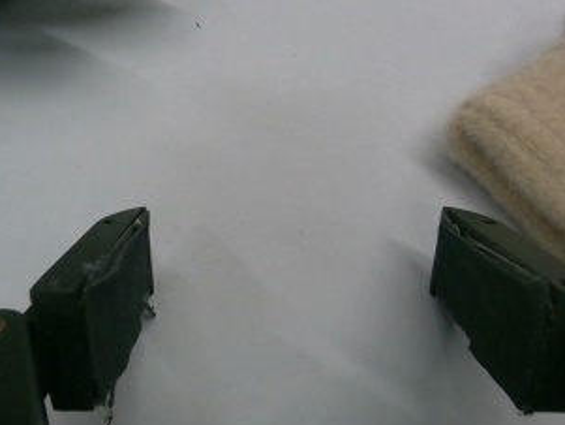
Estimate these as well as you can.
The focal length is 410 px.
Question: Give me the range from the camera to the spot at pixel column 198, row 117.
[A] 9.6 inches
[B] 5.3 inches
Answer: B

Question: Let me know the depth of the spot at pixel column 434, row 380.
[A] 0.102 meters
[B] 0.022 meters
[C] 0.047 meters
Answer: A

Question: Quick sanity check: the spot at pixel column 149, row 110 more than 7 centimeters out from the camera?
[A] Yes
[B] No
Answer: A

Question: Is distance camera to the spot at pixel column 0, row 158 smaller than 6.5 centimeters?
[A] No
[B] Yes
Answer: A

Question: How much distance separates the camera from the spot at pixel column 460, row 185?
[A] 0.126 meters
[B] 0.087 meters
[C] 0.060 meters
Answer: A

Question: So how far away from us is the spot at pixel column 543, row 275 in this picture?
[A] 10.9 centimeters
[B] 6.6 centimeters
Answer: B

